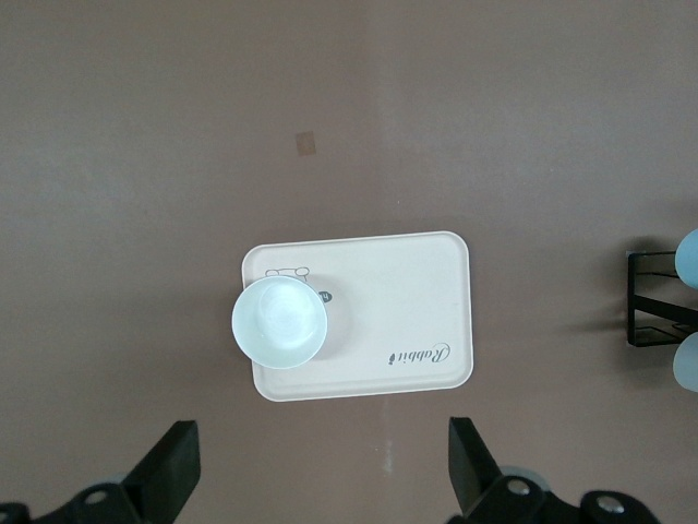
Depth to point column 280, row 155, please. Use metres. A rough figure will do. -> Roughly 0.56 m.
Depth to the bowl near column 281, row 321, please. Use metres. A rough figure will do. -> Roughly 0.57 m.
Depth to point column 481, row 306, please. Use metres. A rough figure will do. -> Roughly 0.58 m.
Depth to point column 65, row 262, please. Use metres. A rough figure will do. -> Roughly 0.57 m.
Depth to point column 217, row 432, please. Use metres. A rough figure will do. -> Roughly 0.60 m.
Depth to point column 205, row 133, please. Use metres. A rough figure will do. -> Roughly 0.55 m.
